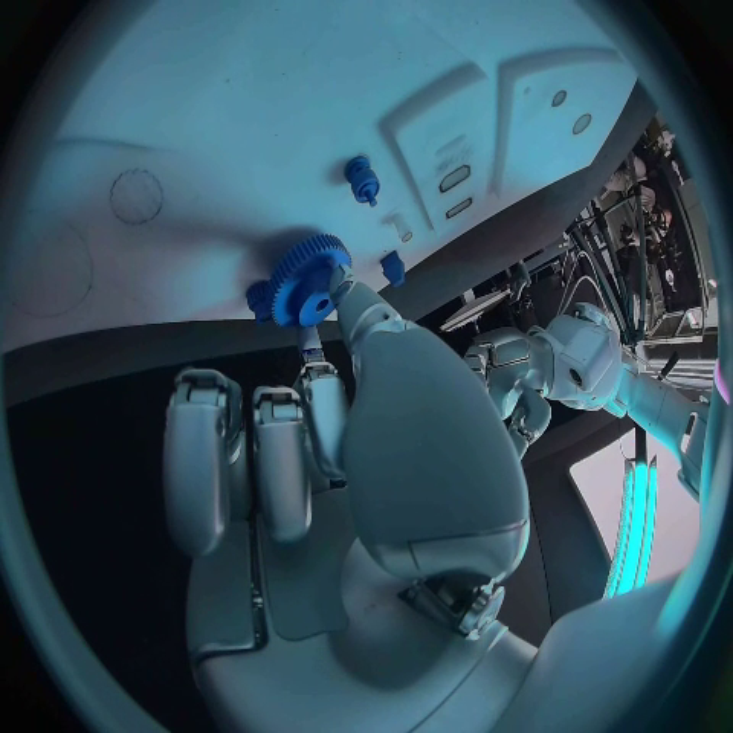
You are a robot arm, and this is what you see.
* **proximity winner the toothed wheel at [301, 281] vs pixel [237, 316]:** The toothed wheel at [301, 281]
* **distance from camera to pixel [483, 298]:** 1.32 m
* **pixel [381, 197] z-depth:** 0.11 m
* **depth reading for pixel [472, 214]:** 0.16 m
* **closer: pixel [382, 180] or pixel [271, 335]:** Pixel [382, 180]
* **pixel [240, 258] observed depth:** 0.10 m
